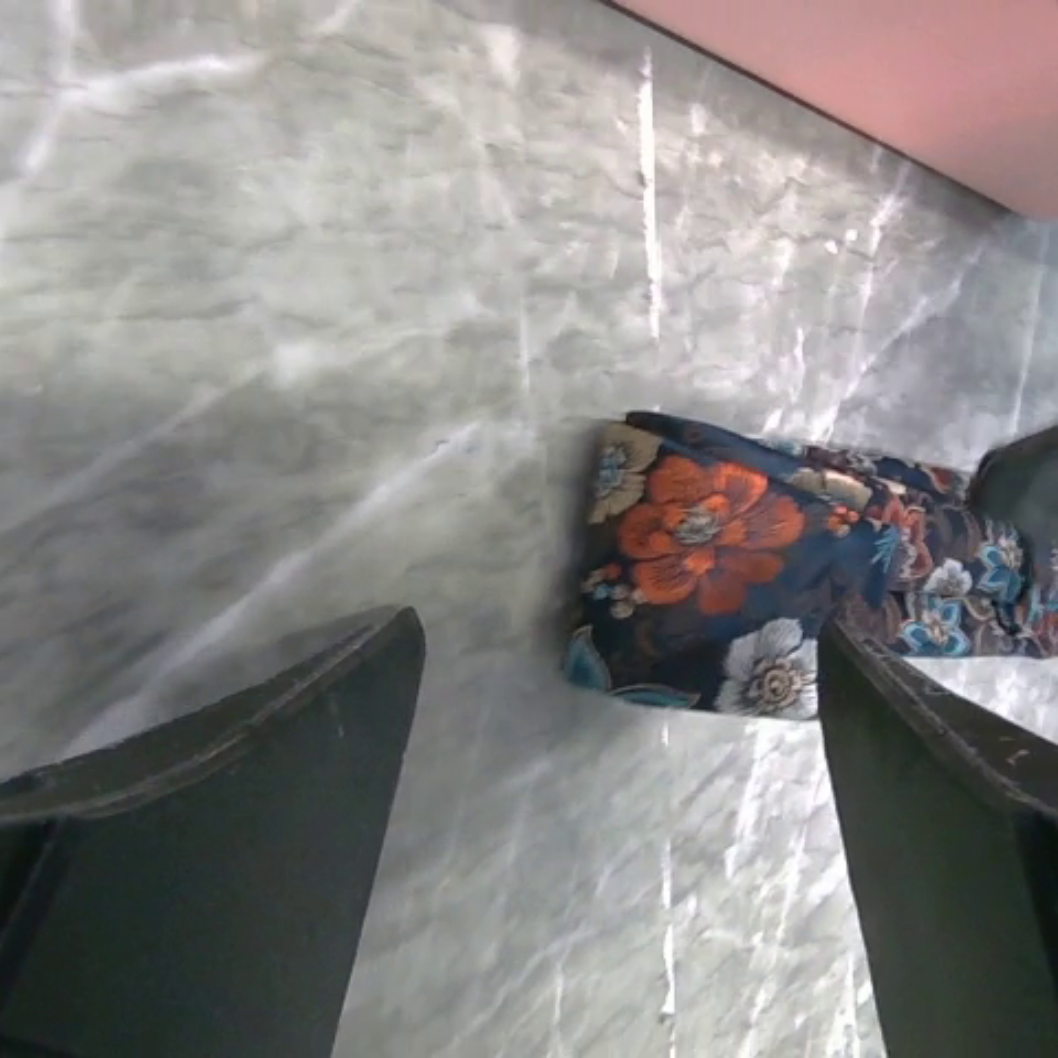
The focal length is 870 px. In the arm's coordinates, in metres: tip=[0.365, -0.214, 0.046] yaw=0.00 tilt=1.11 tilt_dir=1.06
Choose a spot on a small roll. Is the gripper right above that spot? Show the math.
Small roll: at (708, 569)
Spot straight below the gripper: (508, 623)
Offset right in the picture ≈ 0.018 m
Offset up in the picture ≈ 0.011 m
Picture right, in the arm's axes = (cos(yaw), sin(yaw)) = (cos(0.00), sin(0.00)) = (1.000, 0.000)
Picture up, in the arm's axes = (-sin(yaw), cos(yaw)) = (0.000, 1.000)
Move = offset right * picture right + offset up * picture up = 0.018 * (1.000, 0.000) + 0.011 * (0.000, 1.000) = (0.018, 0.011) m
Goal = tip + move = (0.365, -0.214) + (0.018, 0.011) = (0.383, -0.203) m
Length of the move = sqrt(0.018^2 + 0.011^2) = 0.021 m
Lined up (within 0.02 m)? 0.021 >= 0.02, so no
